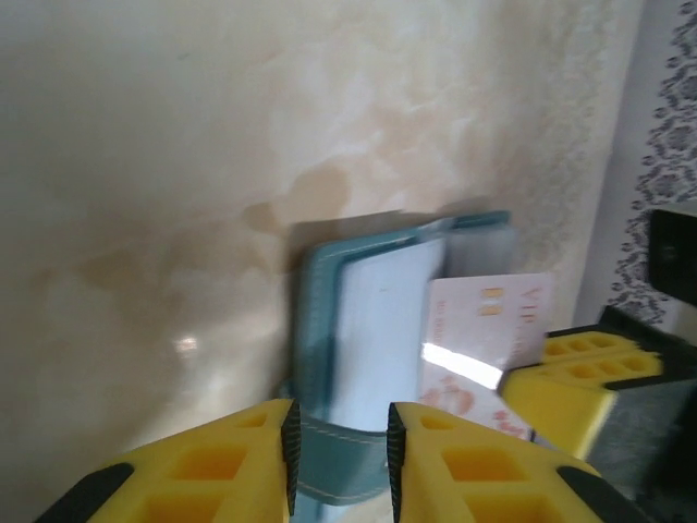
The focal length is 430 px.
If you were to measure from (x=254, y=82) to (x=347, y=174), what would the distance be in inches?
1.65

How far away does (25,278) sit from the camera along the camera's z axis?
0.220ft

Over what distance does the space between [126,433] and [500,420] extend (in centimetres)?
16.1

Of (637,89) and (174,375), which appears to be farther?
(637,89)

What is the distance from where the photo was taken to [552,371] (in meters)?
0.178

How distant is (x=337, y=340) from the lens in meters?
0.124

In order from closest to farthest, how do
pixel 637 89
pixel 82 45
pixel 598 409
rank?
1. pixel 82 45
2. pixel 598 409
3. pixel 637 89

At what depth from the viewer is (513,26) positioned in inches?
7.98

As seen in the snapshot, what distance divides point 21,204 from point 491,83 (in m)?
0.192

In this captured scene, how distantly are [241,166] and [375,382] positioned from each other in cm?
8.8

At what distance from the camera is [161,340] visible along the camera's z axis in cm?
8.9

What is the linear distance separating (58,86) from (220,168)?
3.2cm

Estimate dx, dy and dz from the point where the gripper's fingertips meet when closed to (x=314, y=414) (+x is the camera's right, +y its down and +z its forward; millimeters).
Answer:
(-9, 9, 31)

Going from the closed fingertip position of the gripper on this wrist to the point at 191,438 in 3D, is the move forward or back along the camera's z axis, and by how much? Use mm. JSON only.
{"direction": "back", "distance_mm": 22}

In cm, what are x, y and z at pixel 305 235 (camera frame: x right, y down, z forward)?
(-1.0, -0.8, 11.8)

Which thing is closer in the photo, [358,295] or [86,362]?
[86,362]

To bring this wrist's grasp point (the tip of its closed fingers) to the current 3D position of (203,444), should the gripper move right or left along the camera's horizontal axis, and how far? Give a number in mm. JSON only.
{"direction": "left", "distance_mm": 23}

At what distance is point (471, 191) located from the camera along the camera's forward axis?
0.674 ft

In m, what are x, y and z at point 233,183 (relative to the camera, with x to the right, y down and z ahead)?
(-0.024, -0.018, 0.095)

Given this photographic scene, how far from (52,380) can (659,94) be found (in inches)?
27.23

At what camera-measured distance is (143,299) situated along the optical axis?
8.4 centimetres

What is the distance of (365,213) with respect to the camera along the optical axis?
0.453ft

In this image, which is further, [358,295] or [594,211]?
[594,211]

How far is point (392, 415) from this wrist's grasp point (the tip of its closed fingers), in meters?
0.013

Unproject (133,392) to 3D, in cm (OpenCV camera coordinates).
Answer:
(-4.2, 2.6, 8.6)

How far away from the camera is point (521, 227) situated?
29.0cm

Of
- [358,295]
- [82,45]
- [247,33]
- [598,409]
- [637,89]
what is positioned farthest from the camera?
[637,89]
